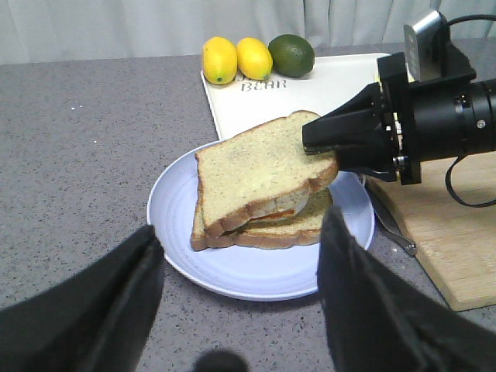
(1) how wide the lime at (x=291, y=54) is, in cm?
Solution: Approximately 7.0 cm.
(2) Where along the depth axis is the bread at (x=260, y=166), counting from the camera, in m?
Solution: Approximately 0.358 m.
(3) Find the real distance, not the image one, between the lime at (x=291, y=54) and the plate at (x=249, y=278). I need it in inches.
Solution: Approximately 16.3 in.
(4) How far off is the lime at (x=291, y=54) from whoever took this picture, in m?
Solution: Approximately 0.634 m.
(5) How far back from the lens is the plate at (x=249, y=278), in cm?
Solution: Approximately 34.5 cm.
